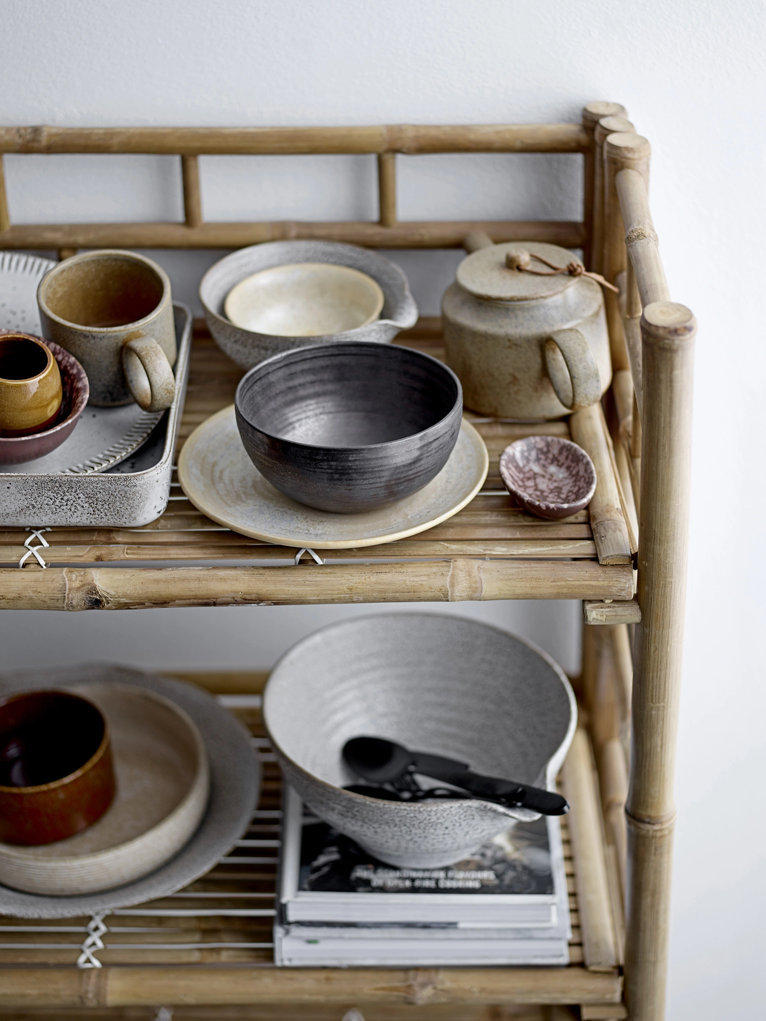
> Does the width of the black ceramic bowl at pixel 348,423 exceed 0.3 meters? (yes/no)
No
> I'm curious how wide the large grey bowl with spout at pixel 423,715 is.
0.244 meters or so.
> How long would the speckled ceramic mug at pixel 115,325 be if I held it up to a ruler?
About 0.120 meters, I think.
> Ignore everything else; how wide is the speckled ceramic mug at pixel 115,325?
That'd be about 0.080 meters.
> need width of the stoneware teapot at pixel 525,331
Around 0.134 meters across.
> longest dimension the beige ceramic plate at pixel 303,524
It comes to about 0.184 meters.
